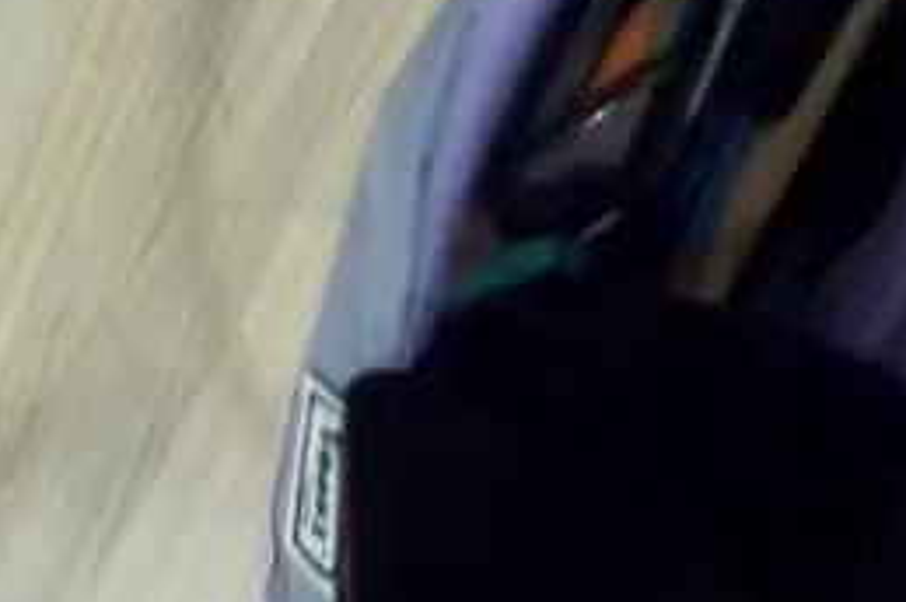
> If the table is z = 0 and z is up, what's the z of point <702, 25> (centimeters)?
10.5 cm
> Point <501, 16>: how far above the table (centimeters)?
12.3 cm
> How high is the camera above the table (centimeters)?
27.5 cm
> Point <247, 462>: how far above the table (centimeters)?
0.0 cm
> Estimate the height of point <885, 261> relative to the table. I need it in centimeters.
10.3 cm
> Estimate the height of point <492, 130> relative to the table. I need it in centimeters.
11.9 cm
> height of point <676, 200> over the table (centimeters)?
10.2 cm
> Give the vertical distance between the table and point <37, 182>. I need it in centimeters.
0.0 cm
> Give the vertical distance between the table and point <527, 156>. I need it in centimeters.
11.0 cm
